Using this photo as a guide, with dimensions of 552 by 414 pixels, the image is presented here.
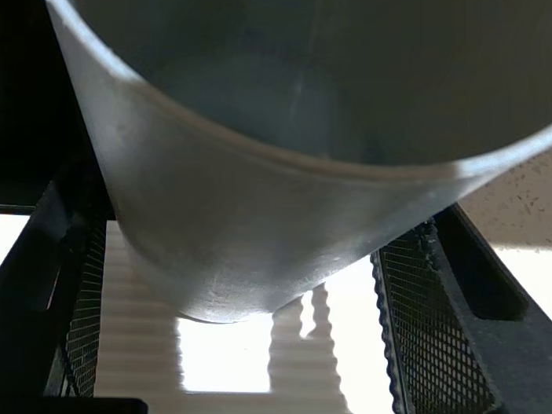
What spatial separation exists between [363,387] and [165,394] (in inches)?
2.24

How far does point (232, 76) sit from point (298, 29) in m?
0.022

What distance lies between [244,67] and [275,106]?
14mm

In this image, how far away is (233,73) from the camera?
0.134 metres

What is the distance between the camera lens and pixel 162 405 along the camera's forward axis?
0.452 feet

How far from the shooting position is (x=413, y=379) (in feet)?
0.341

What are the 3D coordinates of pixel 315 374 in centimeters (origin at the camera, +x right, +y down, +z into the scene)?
(1.1, 4.8, 15.2)

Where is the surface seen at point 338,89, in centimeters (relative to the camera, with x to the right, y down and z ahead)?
(1.5, -2.9, 12.7)

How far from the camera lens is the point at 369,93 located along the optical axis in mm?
119

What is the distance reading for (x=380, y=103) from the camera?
11.6cm

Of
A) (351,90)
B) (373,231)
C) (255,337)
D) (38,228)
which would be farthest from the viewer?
(255,337)

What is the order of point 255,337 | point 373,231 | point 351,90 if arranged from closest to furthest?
point 373,231, point 351,90, point 255,337

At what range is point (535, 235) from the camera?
27.7 cm

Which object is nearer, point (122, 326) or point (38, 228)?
point (38, 228)

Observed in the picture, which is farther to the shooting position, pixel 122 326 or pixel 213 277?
pixel 122 326

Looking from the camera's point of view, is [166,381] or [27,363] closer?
[27,363]

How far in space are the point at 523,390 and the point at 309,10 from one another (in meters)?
0.086

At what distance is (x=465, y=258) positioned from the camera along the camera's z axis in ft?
0.337

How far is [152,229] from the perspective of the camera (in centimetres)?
8.9

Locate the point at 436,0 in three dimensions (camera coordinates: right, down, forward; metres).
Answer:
(0.029, -0.038, 0.098)

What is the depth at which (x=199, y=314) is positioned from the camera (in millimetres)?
143
